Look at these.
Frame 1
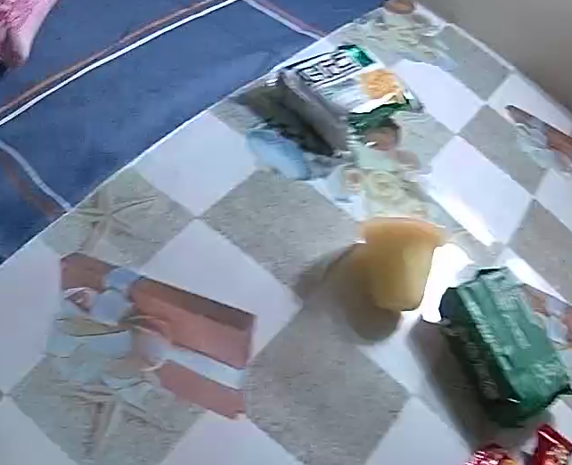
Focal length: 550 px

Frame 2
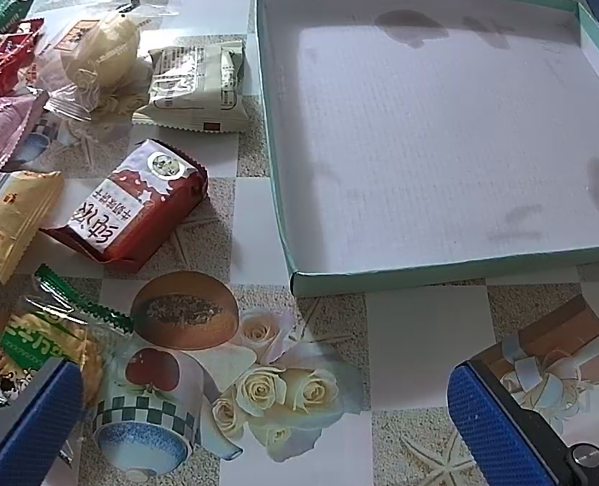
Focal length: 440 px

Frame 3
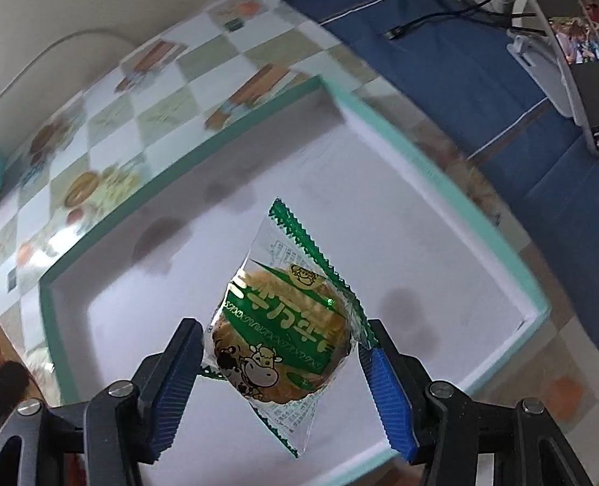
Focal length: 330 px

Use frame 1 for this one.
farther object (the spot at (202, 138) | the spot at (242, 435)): spot at (202, 138)
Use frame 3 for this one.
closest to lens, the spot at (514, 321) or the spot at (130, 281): spot at (514, 321)
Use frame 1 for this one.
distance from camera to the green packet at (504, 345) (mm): 242
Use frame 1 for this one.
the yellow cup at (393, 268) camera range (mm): 247
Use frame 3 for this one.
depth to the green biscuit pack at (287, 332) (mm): 105
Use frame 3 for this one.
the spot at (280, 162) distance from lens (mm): 242
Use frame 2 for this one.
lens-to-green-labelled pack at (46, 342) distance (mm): 171
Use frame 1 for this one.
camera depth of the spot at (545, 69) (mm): 431
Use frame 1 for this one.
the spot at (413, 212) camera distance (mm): 307
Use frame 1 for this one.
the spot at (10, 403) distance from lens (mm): 194
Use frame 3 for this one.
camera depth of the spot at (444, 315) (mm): 181
